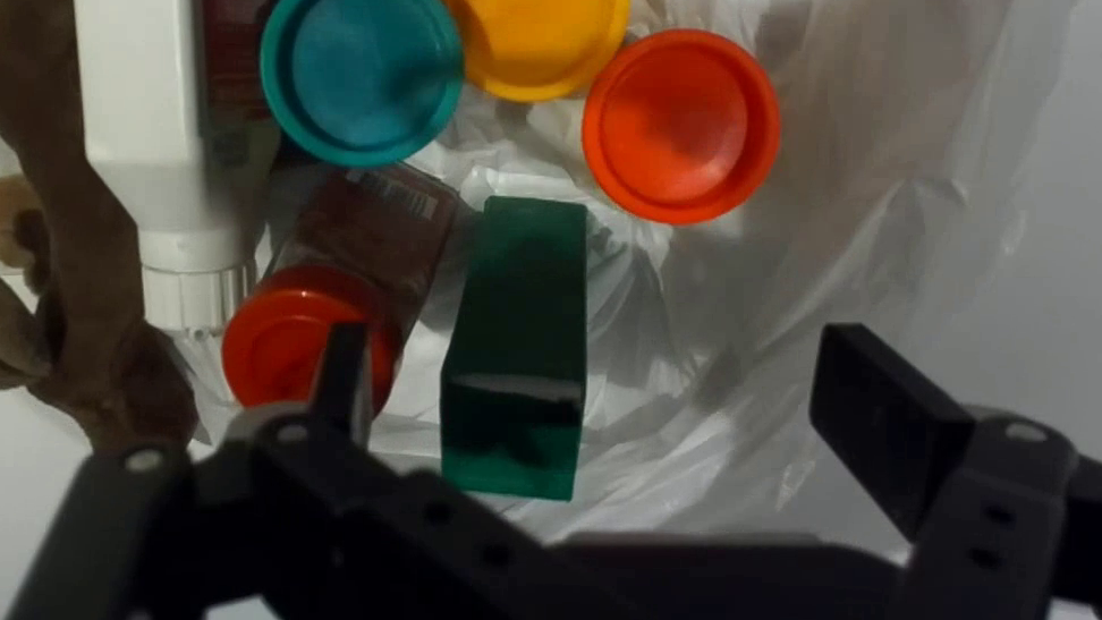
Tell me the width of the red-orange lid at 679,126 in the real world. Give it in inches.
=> Around 2.0 in.
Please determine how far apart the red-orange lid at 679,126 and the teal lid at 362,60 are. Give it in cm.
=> Around 8.6 cm.
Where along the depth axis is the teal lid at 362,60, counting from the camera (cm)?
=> Around 20.5 cm.
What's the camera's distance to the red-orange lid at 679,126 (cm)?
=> Around 22.3 cm.
